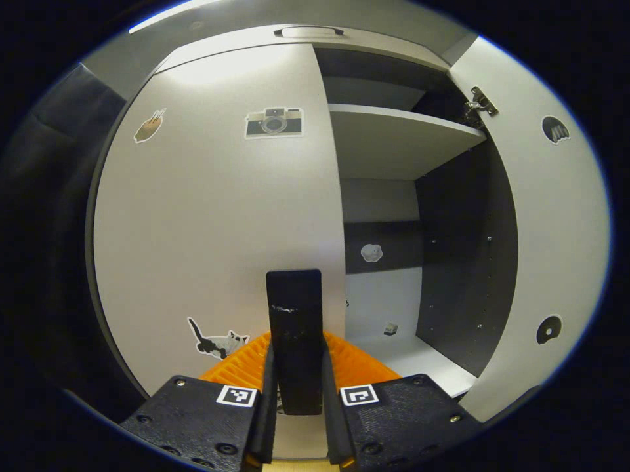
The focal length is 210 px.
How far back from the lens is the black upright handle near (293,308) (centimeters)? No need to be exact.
11
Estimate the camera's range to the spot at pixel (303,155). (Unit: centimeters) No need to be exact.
14
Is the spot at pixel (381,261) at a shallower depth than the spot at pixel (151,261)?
Nope.
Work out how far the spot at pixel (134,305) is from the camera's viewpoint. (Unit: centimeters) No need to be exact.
13
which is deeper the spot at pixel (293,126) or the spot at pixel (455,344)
spot at pixel (455,344)
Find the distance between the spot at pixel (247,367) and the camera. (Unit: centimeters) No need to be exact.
8
